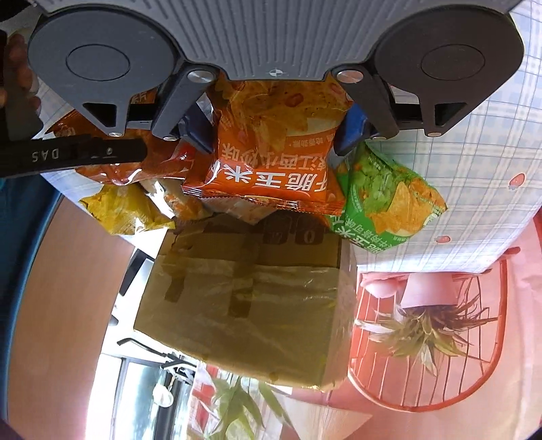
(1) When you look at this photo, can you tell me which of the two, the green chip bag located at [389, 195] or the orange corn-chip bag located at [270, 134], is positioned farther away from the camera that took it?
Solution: the green chip bag
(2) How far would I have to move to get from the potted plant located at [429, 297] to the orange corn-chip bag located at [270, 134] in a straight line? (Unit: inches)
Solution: 21.8 inches
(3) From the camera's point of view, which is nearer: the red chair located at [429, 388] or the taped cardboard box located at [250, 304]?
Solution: the taped cardboard box
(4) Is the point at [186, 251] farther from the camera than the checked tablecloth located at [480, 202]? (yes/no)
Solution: yes
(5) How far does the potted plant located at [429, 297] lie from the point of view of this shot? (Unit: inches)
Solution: 18.7 inches
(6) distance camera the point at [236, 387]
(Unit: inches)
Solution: 24.3 inches
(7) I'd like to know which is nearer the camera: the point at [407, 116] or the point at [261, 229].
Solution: the point at [407, 116]
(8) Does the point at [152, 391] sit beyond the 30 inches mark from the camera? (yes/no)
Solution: yes
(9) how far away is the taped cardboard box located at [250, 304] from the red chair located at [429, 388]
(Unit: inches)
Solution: 17.9 inches
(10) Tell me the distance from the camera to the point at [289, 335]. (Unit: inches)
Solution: 9.5 inches
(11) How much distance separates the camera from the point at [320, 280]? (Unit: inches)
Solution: 10.5 inches
